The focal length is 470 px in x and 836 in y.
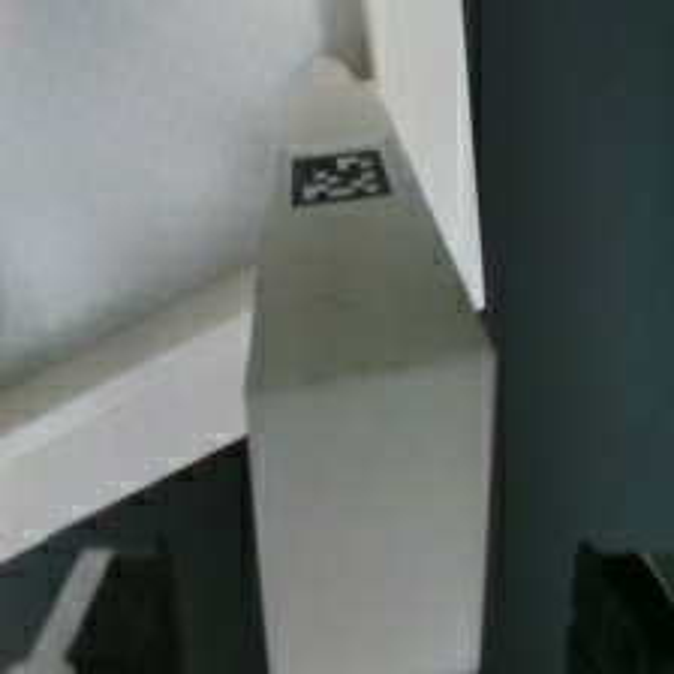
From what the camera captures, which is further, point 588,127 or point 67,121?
point 588,127

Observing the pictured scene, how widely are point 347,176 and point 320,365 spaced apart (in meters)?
0.05

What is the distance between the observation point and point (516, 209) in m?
0.20

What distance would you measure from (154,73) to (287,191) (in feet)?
0.30

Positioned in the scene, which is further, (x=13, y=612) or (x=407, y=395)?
(x=13, y=612)

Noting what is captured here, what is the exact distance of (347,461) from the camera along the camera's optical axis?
63 mm

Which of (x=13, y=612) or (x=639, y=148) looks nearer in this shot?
(x=639, y=148)

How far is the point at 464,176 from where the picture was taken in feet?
0.53

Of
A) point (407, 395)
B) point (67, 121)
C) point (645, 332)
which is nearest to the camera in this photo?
point (407, 395)

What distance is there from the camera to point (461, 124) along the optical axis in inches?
6.20

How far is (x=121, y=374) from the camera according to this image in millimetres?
174

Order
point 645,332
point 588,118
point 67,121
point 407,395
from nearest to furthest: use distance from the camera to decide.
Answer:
point 407,395 < point 67,121 < point 588,118 < point 645,332

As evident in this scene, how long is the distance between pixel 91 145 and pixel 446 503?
0.523ft

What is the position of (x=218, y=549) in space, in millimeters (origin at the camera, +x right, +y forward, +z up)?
(-59, 228, -59)

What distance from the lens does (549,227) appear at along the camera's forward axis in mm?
201

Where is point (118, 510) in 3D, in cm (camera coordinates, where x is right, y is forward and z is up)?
(-10.1, 21.7, -4.6)

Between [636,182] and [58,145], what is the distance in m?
0.23

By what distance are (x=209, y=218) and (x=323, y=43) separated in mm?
57

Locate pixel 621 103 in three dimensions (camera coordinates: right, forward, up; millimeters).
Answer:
(112, 191, 51)

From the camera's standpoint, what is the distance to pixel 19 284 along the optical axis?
18.3 cm

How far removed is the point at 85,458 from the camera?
177 mm

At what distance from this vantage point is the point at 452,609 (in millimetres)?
70

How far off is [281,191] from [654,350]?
0.654 ft
